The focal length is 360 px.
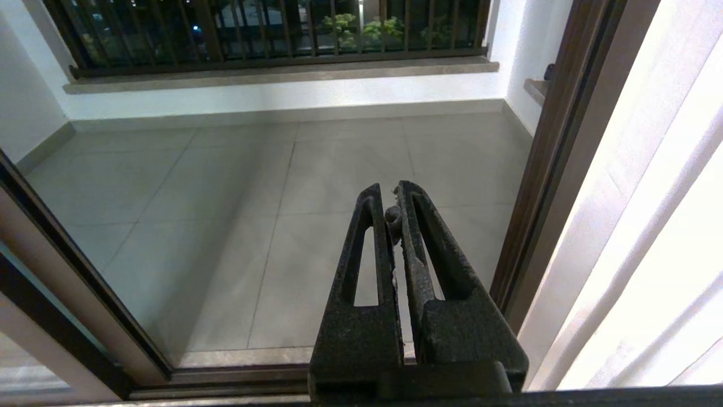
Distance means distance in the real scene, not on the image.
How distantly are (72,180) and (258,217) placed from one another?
102.2cm

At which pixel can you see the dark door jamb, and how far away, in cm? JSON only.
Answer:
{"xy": [553, 157], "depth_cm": 41.7}

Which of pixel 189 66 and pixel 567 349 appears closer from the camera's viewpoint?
pixel 567 349

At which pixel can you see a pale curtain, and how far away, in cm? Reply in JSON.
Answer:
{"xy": [649, 226], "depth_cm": 30.3}

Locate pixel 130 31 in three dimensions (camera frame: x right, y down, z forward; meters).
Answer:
(-1.430, -1.068, 2.191)

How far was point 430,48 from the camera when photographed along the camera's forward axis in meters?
2.316

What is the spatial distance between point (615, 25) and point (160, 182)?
1843mm

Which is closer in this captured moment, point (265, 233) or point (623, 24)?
point (623, 24)

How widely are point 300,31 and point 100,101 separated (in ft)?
4.255

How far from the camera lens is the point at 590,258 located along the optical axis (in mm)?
370

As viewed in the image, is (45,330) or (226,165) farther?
(226,165)

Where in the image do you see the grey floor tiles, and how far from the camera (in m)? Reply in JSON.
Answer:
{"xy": [238, 215], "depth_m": 1.541}

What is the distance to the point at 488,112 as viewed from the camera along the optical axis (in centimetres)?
209.5

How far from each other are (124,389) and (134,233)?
28.84 inches

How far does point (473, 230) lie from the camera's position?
55.89 inches

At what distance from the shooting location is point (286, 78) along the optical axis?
2.188 m

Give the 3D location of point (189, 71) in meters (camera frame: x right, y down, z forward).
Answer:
(-1.130, -0.871, 2.328)

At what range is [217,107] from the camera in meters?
2.267

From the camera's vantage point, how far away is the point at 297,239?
142.8 centimetres

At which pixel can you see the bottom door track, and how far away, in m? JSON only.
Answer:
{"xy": [238, 376], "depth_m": 0.992}

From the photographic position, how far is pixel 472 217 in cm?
147.1
